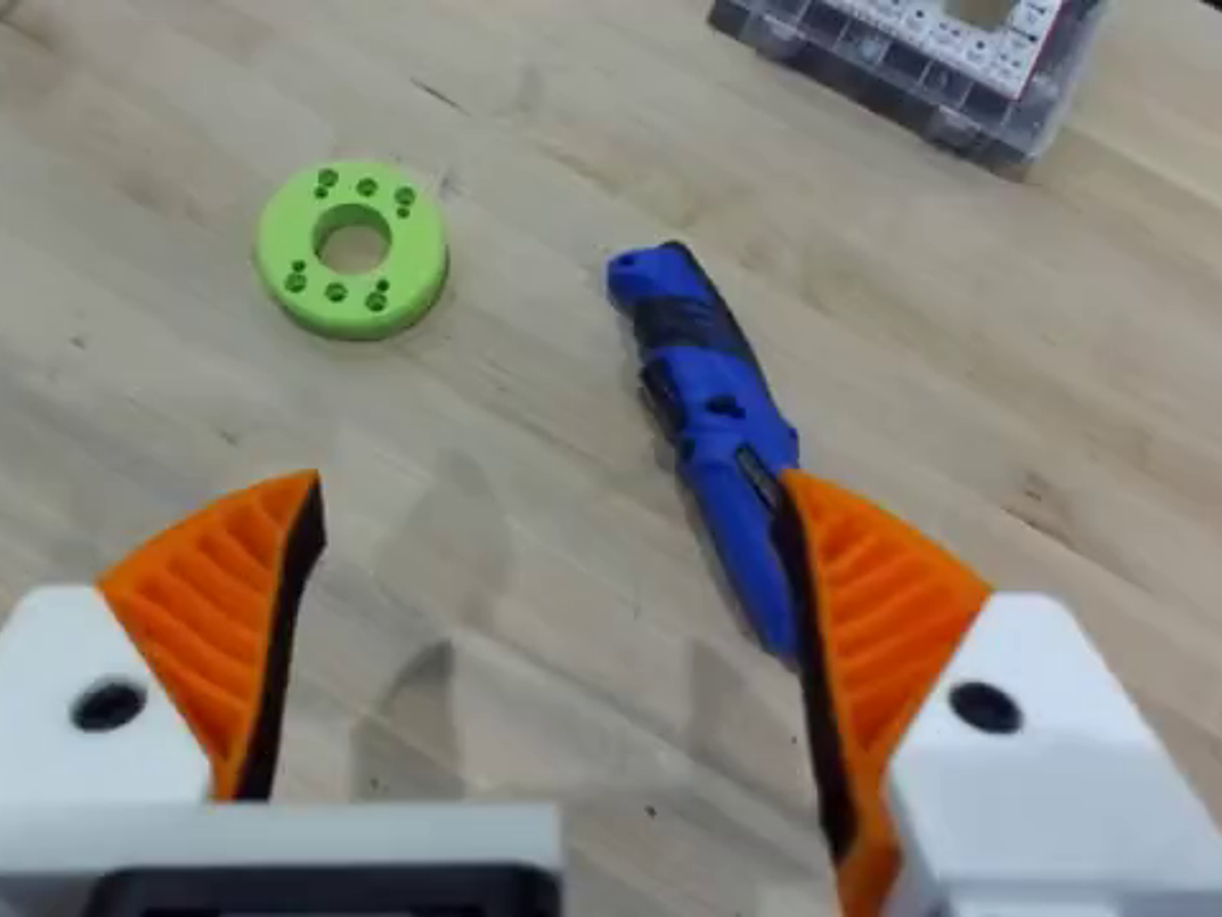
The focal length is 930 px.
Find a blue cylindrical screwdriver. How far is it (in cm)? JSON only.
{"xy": [714, 421], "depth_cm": 41.3}
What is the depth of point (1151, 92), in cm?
54.0
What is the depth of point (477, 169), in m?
0.483
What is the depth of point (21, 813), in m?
0.109
